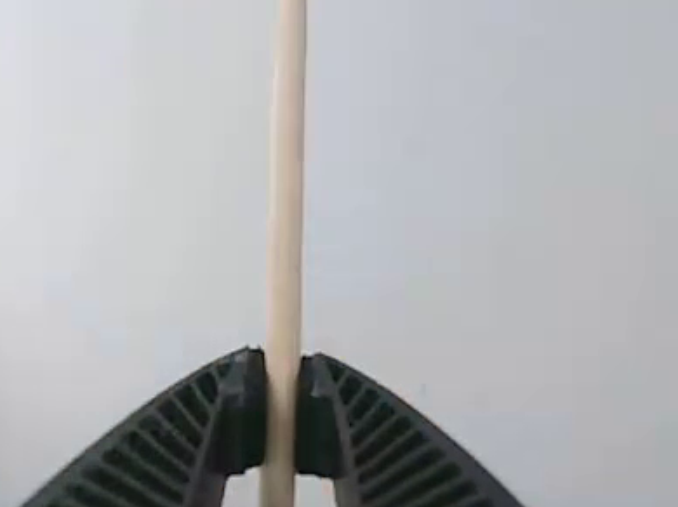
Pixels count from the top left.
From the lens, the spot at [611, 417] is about 34 centimeters away.
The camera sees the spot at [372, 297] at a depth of 37 centimeters.
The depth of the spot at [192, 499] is 9 centimeters.
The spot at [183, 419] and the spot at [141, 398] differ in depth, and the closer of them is the spot at [183, 419].
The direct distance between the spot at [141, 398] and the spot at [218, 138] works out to 15 centimeters.
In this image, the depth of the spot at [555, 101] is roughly 33 centimeters.
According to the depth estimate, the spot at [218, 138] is 39 centimeters from the camera.
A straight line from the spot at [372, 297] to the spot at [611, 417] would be 12 centimeters long.
